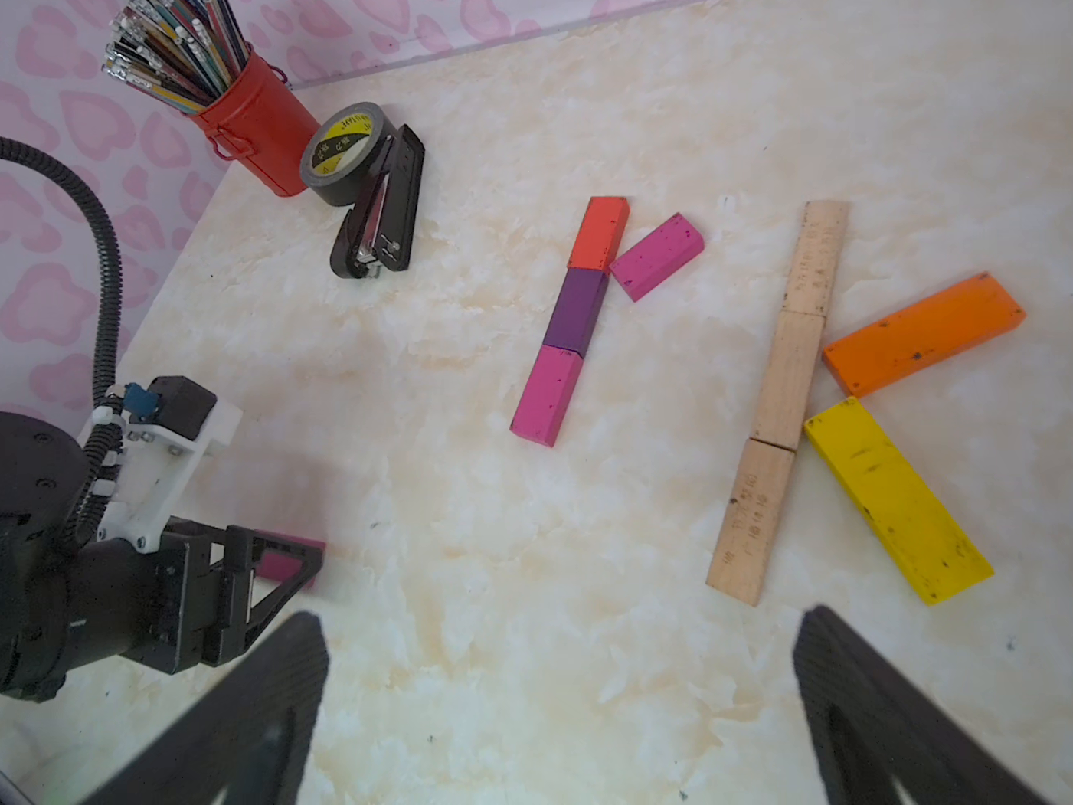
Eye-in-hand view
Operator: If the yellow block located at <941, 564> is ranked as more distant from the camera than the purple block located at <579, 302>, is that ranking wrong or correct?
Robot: wrong
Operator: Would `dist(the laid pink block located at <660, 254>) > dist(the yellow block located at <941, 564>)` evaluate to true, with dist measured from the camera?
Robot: yes
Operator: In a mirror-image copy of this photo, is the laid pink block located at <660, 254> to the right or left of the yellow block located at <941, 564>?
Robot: right
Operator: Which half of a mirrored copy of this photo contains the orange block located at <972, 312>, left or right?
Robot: left
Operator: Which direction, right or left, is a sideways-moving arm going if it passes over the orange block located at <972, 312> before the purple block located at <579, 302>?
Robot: left
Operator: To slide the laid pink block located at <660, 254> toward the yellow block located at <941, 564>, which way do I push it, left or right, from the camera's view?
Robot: right
